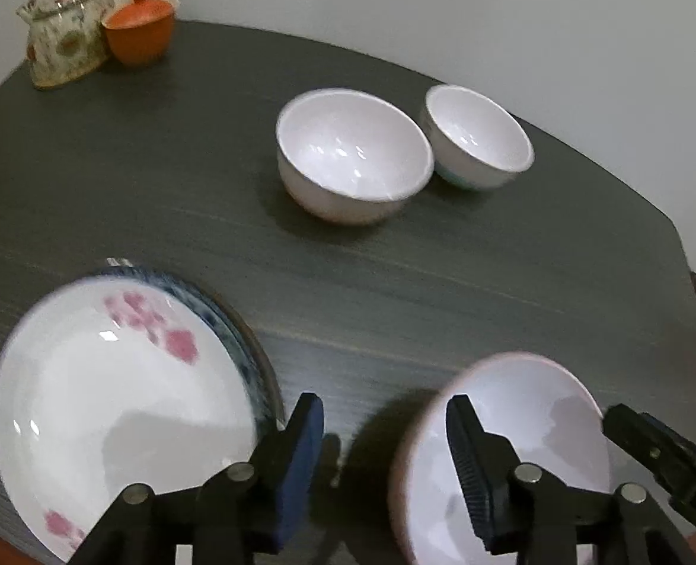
For this image, determine the depth of the surface at <82, 394>. Answer in m. No need to be exact.
about 0.17 m
What's farther from the viewpoint: the surface at <128, 116> or the surface at <560, 289>?
the surface at <560, 289>
What's the camera depth reading for the surface at <442, 32>? Answer in m. No need to be exact.
about 0.36 m
What's the distance to the surface at <329, 268> from the camera position? Answer in m. No need to be exact.
about 0.26 m
Looking at this photo, what's the depth of the surface at <481, 276>? Answer in m. No need to be exact.
about 0.29 m
